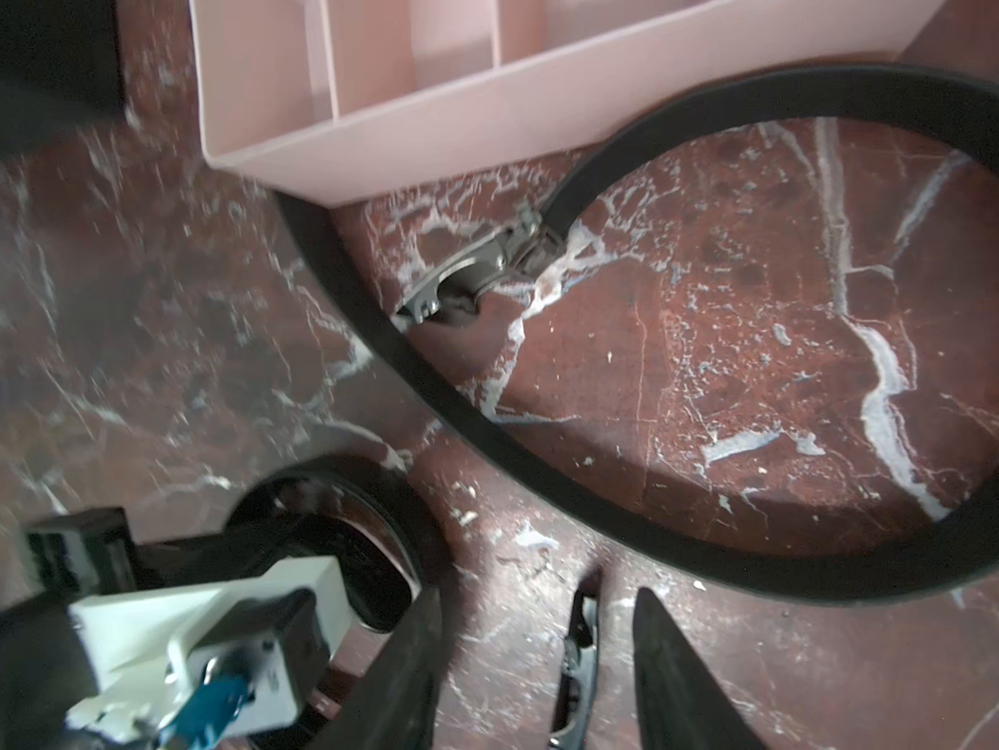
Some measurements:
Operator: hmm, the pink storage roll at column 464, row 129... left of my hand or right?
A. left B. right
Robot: A. left
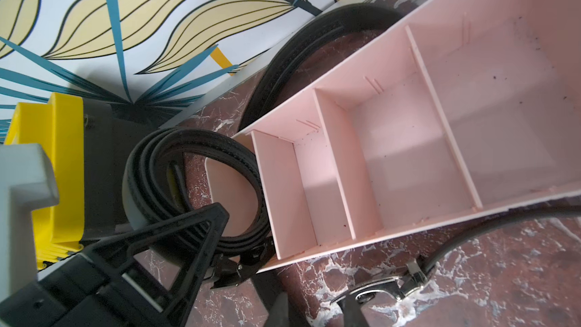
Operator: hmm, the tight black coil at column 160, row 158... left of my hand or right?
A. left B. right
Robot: A. left
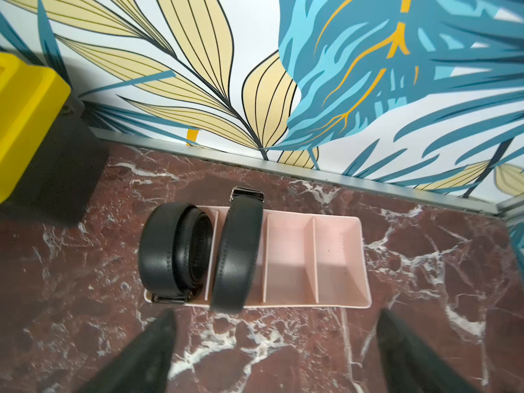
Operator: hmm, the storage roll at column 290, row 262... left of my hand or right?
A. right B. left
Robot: A. right
